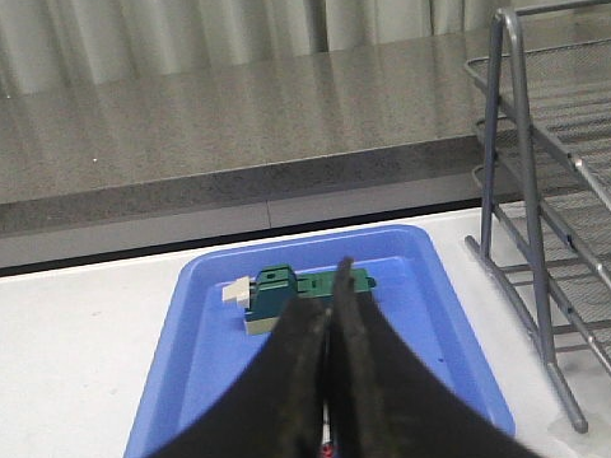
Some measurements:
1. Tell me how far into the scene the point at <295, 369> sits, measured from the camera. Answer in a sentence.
The point at <295, 369> sits about 8.7 cm away.
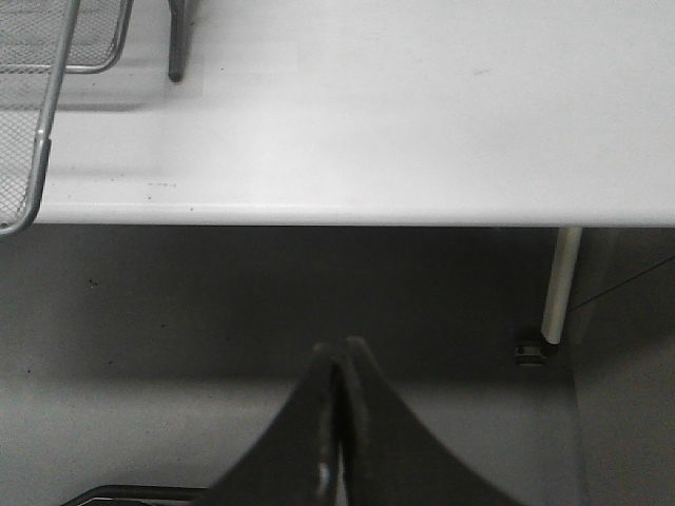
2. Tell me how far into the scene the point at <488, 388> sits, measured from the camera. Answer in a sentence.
The point at <488, 388> sits about 108.7 cm away.
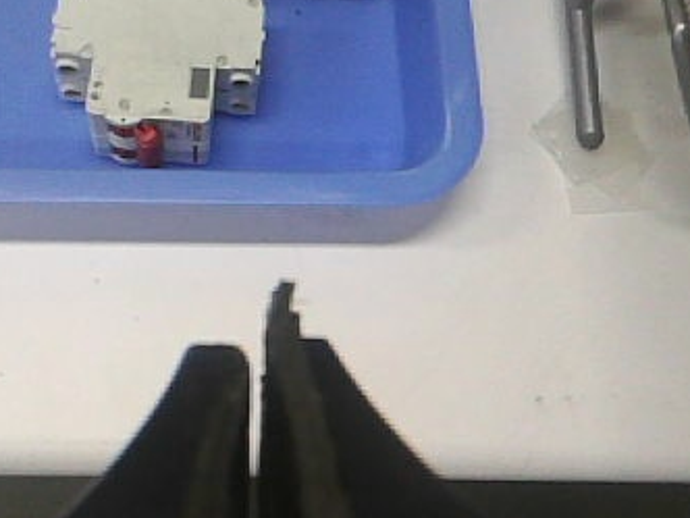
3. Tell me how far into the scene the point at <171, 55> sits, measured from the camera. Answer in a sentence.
The point at <171, 55> sits about 35.6 cm away.
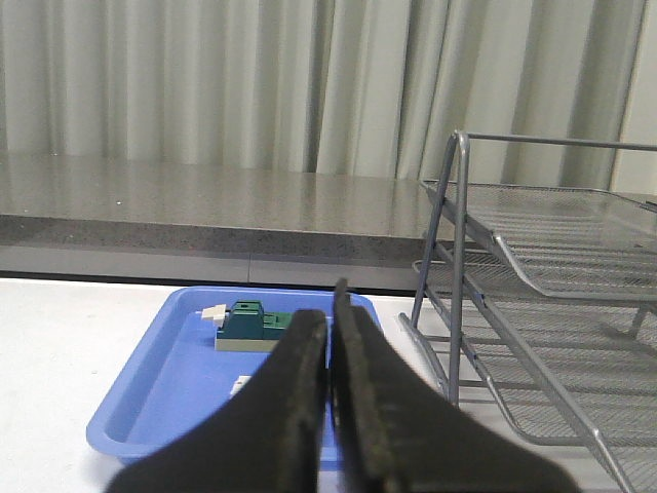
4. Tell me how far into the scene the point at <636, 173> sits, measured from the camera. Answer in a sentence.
The point at <636, 173> sits about 130.2 cm away.
